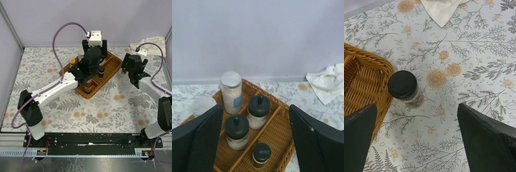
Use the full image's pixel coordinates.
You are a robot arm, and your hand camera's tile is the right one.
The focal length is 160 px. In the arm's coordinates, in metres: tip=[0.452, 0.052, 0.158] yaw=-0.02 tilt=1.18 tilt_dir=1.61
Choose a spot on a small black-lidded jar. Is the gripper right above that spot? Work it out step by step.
Small black-lidded jar: pixel (404, 87)
Going straight down, the gripper lands at: (429, 121)
Gap right in the image ~ -0.025 m
Gap up in the image ~ 0.035 m
Image right, in the arm's axes = (cos(yaw), sin(yaw)) = (cos(-0.02), sin(-0.02)) = (1.000, -0.020)
Image up, in the arm's axes = (-sin(yaw), cos(yaw)) = (0.020, 1.000)
Move = gap right * image right + gap up * image up = -0.025 * (1.000, -0.020) + 0.035 * (0.020, 1.000) = (-0.024, 0.036) m
Target = tip + move = (0.452, 0.052) + (-0.024, 0.036) = (0.428, 0.088) m
Distance to move = sqrt((-0.024)**2 + 0.036**2) = 0.043 m
Lined up (within 0.02 m)? 0.043 >= 0.02, so no
